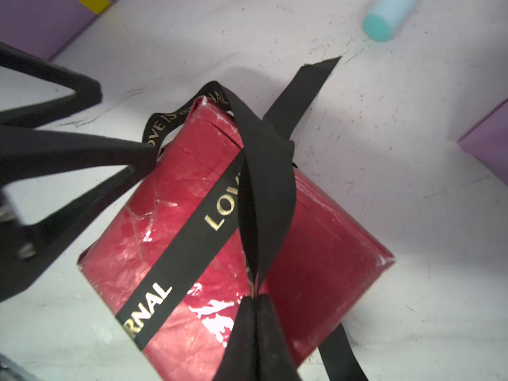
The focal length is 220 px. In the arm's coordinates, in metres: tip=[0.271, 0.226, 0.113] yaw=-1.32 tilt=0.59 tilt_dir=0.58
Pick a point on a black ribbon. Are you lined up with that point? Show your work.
Black ribbon: at (183, 259)
Spot straight below the gripper: (262, 290)
Offset right in the picture ≈ -0.046 m
Offset up in the picture ≈ 0.012 m
Picture right, in the arm's axes = (cos(yaw), sin(yaw)) = (cos(-1.32), sin(-1.32)) = (0.248, -0.969)
Picture up, in the arm's axes = (-sin(yaw), cos(yaw)) = (0.969, 0.248)
Move = offset right × picture right + offset up × picture up = -0.046 × (0.248, -0.969) + 0.012 × (0.969, 0.248) = (0.000, 0.048) m
Target = tip + move = (0.271, 0.226) + (0.000, 0.048) = (0.271, 0.274) m
Length of the move = √(0.000² + 0.048²) = 0.048 m
Lined up (within 0.02 m)? 0.048 ≥ 0.02, so no
